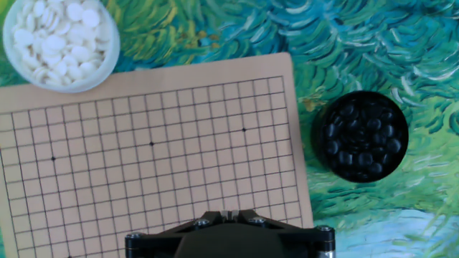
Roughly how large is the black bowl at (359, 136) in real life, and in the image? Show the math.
Real size: about 13.5 cm
Edge pixels: (322, 164), (401, 110)
Size in pixels = sqrt((401 - 322)^2 + (164 - 110)^2) = 96 px
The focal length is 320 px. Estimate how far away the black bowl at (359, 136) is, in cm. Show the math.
Depth = focal length * real size / size in pixels = 320 * 13.5 / 96 = 45.0 cm
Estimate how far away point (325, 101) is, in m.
0.497
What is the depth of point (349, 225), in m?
0.505
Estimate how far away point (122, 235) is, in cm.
47.1
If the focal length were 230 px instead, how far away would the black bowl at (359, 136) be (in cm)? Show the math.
Depth = focal length * real size / size in pixels = 230 * 13.5 / 96 = 32.3 cm
